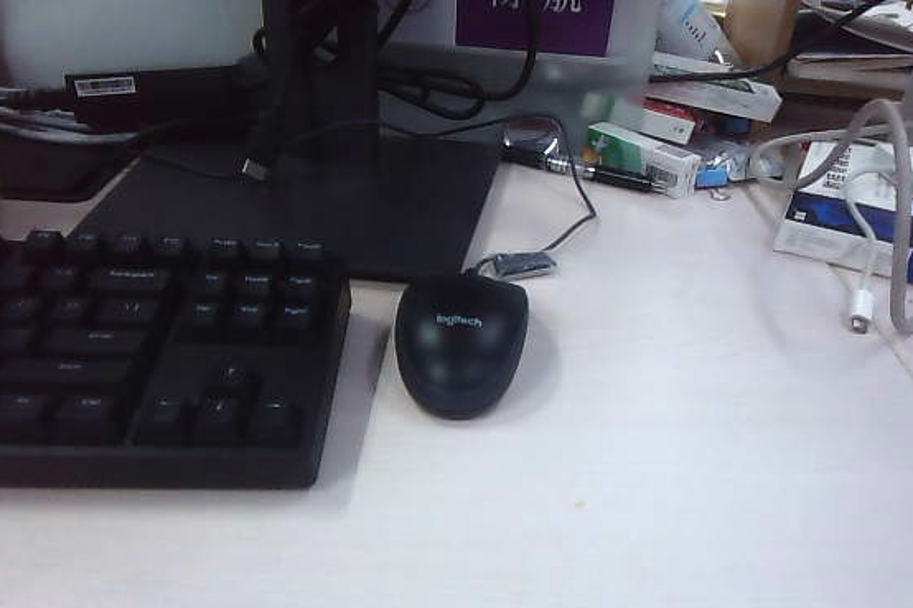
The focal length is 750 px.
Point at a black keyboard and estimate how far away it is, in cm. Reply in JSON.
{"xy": [126, 355], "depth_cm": 29.7}
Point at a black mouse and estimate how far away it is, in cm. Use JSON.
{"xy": [458, 341], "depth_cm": 32.6}
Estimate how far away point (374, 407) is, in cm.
33.4
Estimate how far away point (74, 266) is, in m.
0.335
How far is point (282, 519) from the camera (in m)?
0.278
